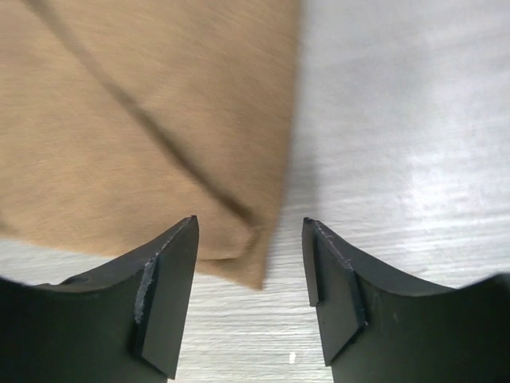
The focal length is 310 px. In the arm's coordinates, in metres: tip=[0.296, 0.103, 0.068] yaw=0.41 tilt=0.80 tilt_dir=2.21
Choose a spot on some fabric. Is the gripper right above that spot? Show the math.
Fabric: pixel (147, 109)
Spot straight below the gripper: (270, 210)
Error right in the image ≈ -0.084 m
Error up in the image ≈ 0.065 m
Image right, in the arm's axes = (cos(yaw), sin(yaw)) = (cos(0.41), sin(0.41)) = (0.917, 0.399)
Image up, in the arm's axes = (-sin(yaw), cos(yaw)) = (-0.399, 0.917)
Move = error right · image right + error up · image up = -0.084 · (0.917, 0.399) + 0.065 · (-0.399, 0.917) = (-0.103, 0.026) m
New position = tip + move = (0.296, 0.103) + (-0.103, 0.026) = (0.193, 0.129) m
Distance to move = √((-0.103)² + 0.026²) = 0.106 m
Lined up (within 0.02 m)? 0.106 ≥ 0.02, so no
